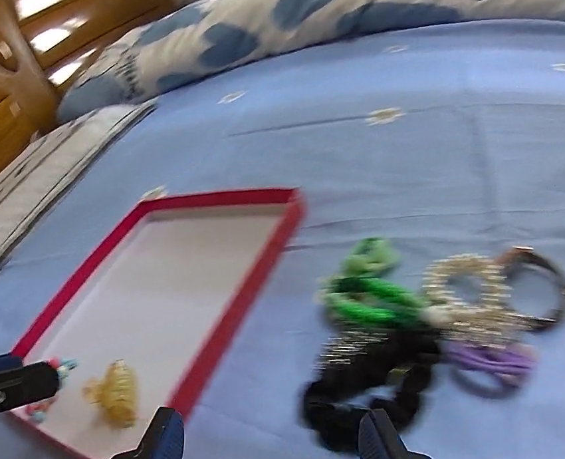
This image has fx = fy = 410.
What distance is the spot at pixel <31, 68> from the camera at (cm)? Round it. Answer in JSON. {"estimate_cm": 102}
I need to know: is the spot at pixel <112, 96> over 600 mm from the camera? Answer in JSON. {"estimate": true}
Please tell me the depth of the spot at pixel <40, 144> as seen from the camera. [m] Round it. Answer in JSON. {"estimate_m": 0.89}
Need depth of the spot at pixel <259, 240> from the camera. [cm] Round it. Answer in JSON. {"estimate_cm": 38}
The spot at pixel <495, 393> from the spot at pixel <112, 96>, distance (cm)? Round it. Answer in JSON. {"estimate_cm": 104}
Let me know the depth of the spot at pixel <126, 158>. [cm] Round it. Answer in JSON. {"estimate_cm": 70}
